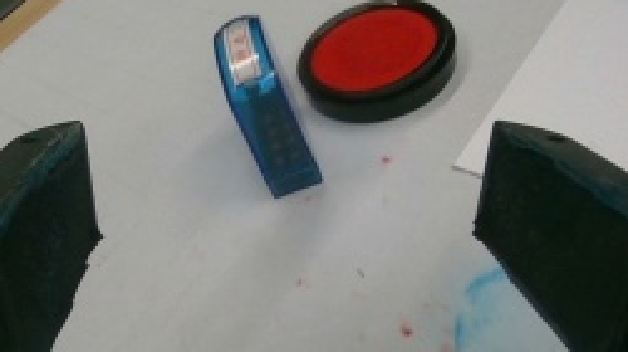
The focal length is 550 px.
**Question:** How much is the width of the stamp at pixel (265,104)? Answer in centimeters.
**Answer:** Probably around 1.9 cm.

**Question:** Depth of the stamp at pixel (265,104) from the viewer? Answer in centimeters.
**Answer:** Looks like 18.9 cm.

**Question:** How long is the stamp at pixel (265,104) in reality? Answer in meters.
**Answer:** Around 0.068 m, longest side.

